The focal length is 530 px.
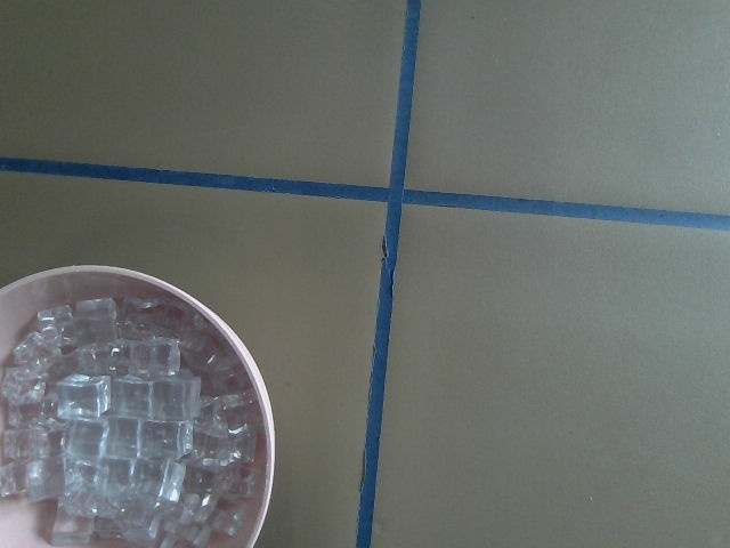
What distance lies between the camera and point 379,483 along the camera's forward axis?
36.9 centimetres

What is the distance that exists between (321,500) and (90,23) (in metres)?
0.39

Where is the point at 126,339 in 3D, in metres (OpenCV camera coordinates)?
(-0.150, 0.042, 0.329)

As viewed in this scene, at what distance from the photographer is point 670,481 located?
361mm

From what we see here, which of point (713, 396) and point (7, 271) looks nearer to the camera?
point (713, 396)

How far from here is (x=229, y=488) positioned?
31.8 centimetres

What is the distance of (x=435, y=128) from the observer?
0.38 meters

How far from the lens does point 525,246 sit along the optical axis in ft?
1.22

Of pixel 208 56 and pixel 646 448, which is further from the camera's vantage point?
pixel 208 56

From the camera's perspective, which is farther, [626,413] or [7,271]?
[7,271]

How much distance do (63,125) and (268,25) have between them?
0.17 m

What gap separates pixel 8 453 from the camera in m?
0.33

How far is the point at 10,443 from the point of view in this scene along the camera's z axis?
33.3cm

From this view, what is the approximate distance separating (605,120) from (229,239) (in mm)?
280

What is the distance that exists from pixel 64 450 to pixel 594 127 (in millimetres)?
410

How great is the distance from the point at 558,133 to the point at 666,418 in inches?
8.34

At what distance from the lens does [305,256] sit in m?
0.38

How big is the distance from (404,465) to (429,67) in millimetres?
282

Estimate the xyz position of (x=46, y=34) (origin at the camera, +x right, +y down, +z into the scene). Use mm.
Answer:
(-240, -178, 393)

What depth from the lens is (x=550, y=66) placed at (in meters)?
0.38

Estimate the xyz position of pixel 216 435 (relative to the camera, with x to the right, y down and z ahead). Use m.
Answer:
(-0.090, 0.098, 0.317)
